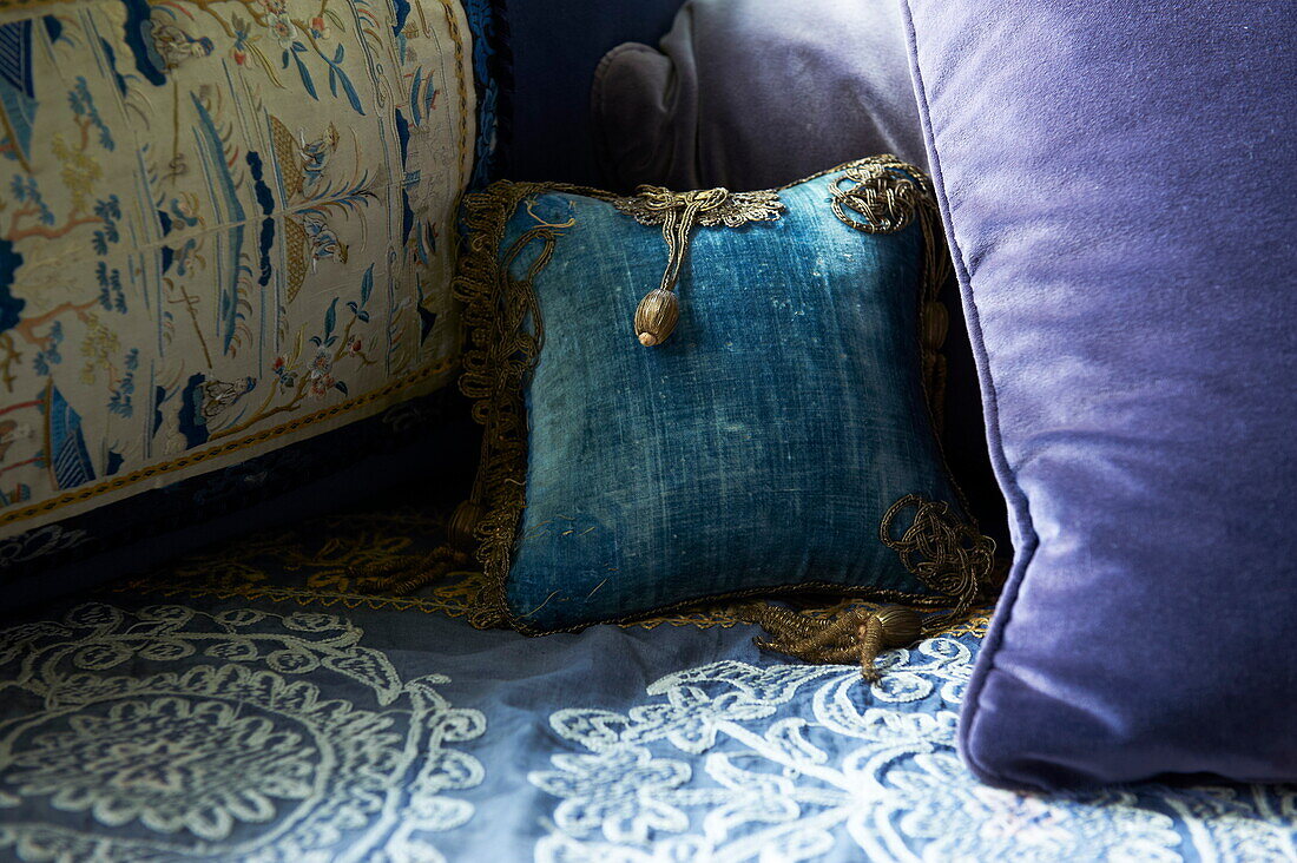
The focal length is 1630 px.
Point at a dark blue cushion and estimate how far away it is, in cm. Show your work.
Position in the image: (697, 403)
Edge pixels: (479, 412), (922, 392)
Apparent size = sqrt((922 - 479)**2 + (412 - 392)**2) = 443 px
Physical size ~ 25.0 cm
Distance = focal length * physical size / apparent size = 1630 * 25.0 / 443 = 92.0 cm
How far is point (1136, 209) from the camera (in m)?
0.815
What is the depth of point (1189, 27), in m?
0.835
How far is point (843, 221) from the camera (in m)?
0.956
